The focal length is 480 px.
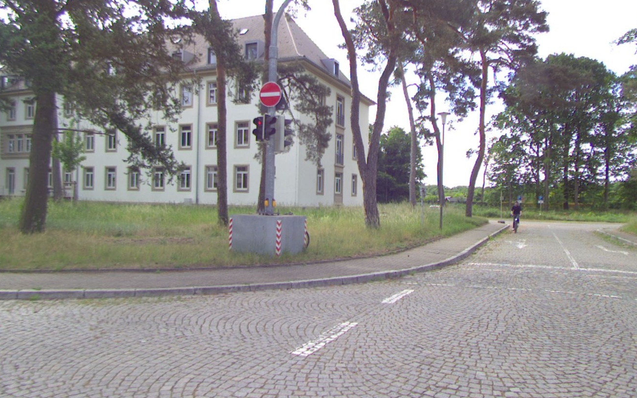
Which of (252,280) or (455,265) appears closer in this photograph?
(252,280)

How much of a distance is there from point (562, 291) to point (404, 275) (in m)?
3.32

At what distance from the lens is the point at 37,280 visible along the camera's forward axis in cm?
828

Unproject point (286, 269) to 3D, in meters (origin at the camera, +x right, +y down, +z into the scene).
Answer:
(-0.68, 1.45, 10.38)

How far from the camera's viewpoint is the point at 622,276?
10.3 m

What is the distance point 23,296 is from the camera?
752cm

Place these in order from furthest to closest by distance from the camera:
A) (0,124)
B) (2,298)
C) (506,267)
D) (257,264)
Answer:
(0,124) → (506,267) → (257,264) → (2,298)

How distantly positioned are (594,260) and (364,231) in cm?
684

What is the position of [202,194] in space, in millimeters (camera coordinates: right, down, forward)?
(-9822, -338, 41208)

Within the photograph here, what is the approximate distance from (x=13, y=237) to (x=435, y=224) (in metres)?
16.3

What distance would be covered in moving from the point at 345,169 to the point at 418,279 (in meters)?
36.6

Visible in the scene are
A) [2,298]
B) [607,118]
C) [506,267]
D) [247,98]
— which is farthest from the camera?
[607,118]

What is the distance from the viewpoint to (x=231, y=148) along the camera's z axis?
131 ft

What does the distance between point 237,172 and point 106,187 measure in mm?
14822

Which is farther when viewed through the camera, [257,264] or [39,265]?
[257,264]

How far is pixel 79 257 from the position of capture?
9.85 m

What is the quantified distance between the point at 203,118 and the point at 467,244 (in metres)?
29.7

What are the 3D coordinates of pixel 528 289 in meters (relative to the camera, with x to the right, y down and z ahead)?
(3.75, 1.54, 8.61)

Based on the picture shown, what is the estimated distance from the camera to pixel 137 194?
44.3 meters

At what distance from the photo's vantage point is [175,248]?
36.3 ft

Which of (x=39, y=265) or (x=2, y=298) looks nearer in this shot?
(x=2, y=298)

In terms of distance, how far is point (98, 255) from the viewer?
10.4 meters

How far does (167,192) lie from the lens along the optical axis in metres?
42.8
